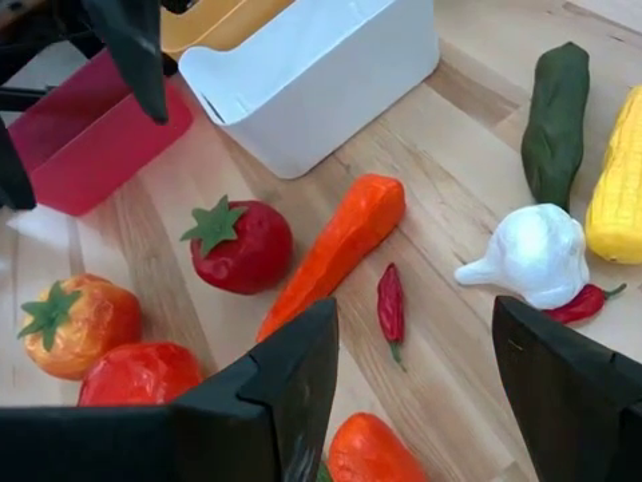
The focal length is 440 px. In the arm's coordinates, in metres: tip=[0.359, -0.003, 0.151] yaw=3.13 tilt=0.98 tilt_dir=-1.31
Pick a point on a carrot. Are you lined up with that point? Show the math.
Carrot: at (371, 212)
Where the gripper would land if lowered straight down: (504, 423)
Gap right in the image ≈ -0.062 m
Gap up in the image ≈ 0.131 m
Image right, in the arm's axes = (cos(yaw), sin(yaw)) = (cos(3.13), sin(3.13)) = (-1.000, 0.012)
Image up, in the arm's axes = (-sin(yaw), cos(yaw)) = (-0.012, -1.000)
Move = gap right × image right + gap up × image up = -0.062 × (-1.000, 0.012) + 0.131 × (-0.012, -1.000) = (0.060, -0.132) m
Goal = tip + move = (0.359, -0.003) + (0.060, -0.132) = (0.419, -0.135) m
Distance to move = √(0.060² + (-0.132)²) = 0.145 m
Lined up (within 0.02 m)? 0.145 ≥ 0.02, so no
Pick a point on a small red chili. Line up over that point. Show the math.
Small red chili: at (581, 308)
Where the gripper would land if lowered straight down: (504, 423)
Gap right in the image ≈ 0.049 m
Gap up in the image ≈ 0.052 m
Image right, in the arm's axes = (cos(yaw), sin(yaw)) = (cos(3.13), sin(3.13)) = (-1.000, 0.012)
Image up, in the arm's axes = (-sin(yaw), cos(yaw)) = (-0.012, -1.000)
Move = gap right × image right + gap up × image up = 0.049 × (-1.000, 0.012) + 0.052 × (-0.012, -1.000) = (-0.050, -0.051) m
Goal = tip + move = (0.359, -0.003) + (-0.050, -0.051) = (0.309, -0.054) m
Distance to move = √((-0.050)² + (-0.051)²) = 0.071 m
Lined up before the move (within 0.02 m)? 0.071 ≥ 0.02, so no
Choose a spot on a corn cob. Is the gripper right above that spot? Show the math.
Corn cob: at (629, 206)
Where the gripper would land if lowered straight down: (504, 423)
Gap right in the image ≈ 0.084 m
Gap up in the image ≈ 0.094 m
Image right, in the arm's axes = (cos(yaw), sin(yaw)) = (cos(3.13), sin(3.13)) = (-1.000, 0.012)
Image up, in the arm's axes = (-sin(yaw), cos(yaw)) = (-0.012, -1.000)
Move = gap right × image right + gap up × image up = 0.084 × (-1.000, 0.012) + 0.094 × (-0.012, -1.000) = (-0.085, -0.093) m
Goal = tip + move = (0.359, -0.003) + (-0.085, -0.093) = (0.274, -0.096) m
Distance to move = √((-0.085)² + (-0.093)²) = 0.126 m
Lined up (within 0.02 m)? 0.126 ≥ 0.02, so no
